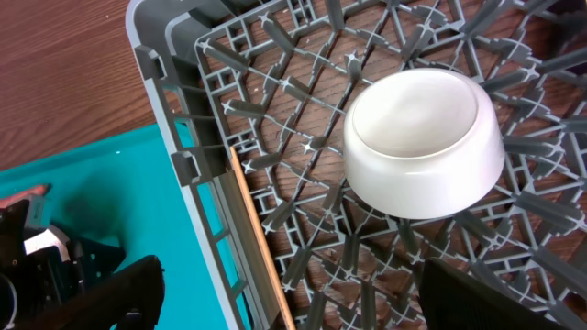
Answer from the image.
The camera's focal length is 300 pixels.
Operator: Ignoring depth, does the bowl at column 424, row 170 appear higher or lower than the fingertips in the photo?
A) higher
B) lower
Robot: A) higher
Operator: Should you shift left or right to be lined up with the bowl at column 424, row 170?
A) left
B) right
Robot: B) right
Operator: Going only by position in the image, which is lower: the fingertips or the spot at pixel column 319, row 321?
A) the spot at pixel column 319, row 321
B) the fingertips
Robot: A) the spot at pixel column 319, row 321
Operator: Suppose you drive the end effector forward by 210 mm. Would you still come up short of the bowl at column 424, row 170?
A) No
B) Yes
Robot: A) No
